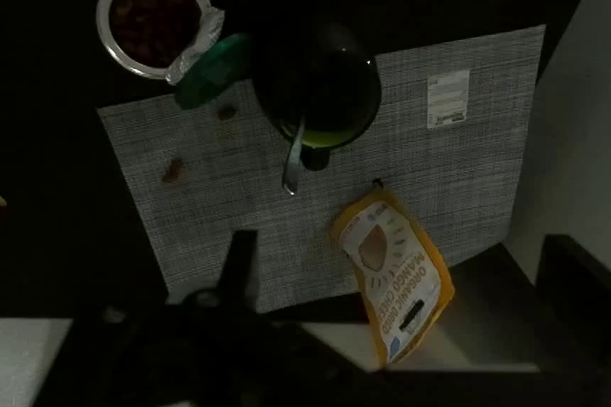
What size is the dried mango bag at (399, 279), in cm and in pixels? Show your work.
True span ≈ 17.2 cm
Edges: (367, 194), (422, 339)
Apparent span = √((422 − 367)² + (339 − 194)²) = 155 px
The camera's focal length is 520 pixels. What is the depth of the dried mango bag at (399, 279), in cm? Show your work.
Distance = focal length × true span ÷ apparent span = 520 × 17.2 ÷ 155 = 57.7 cm
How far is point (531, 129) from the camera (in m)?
0.640
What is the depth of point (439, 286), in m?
0.492
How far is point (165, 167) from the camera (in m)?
0.536
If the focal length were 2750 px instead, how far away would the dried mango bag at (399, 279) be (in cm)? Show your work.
Distance = focal length × true span ÷ apparent span = 2750 × 17.2 ÷ 155 = 305.2 cm
